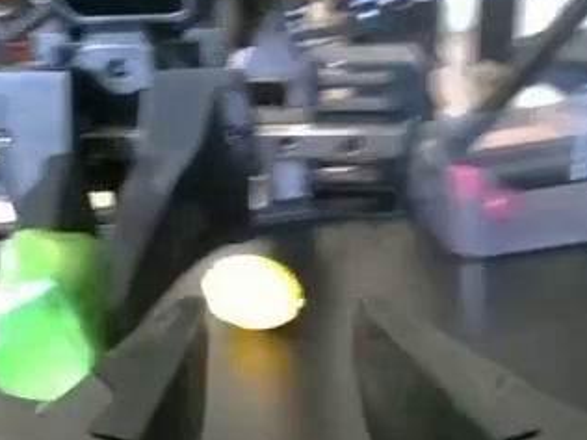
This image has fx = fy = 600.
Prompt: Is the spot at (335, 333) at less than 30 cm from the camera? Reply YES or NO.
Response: NO

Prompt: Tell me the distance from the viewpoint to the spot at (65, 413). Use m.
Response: 0.062 m

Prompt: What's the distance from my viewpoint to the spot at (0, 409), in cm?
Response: 38.6 cm

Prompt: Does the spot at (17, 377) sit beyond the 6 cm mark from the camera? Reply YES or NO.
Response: YES

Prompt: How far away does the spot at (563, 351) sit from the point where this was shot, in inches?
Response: 15.7 in

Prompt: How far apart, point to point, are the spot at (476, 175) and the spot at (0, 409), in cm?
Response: 38.4 cm

